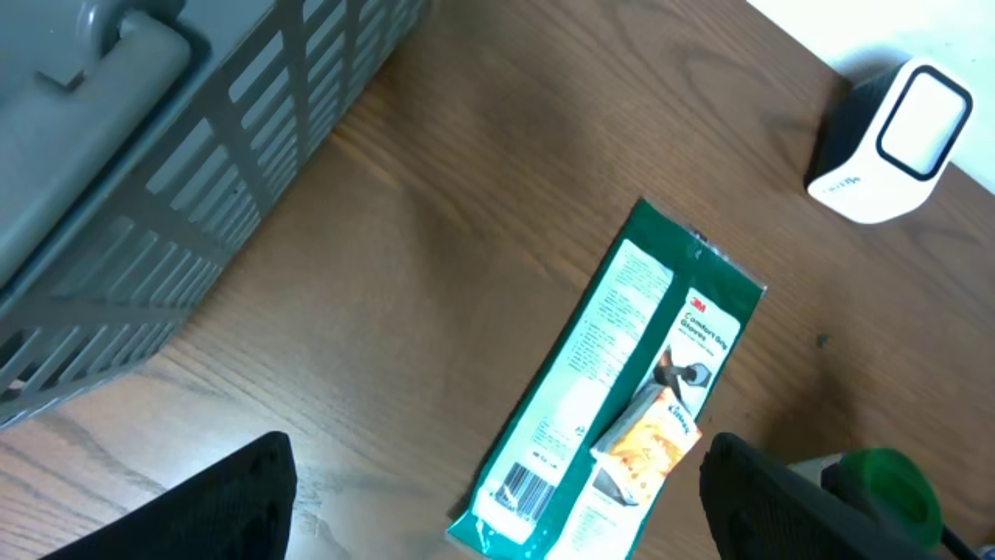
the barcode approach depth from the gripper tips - 185 mm
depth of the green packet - 415 mm
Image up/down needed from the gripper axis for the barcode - down
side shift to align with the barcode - right 16 mm
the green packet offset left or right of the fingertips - right 138 mm
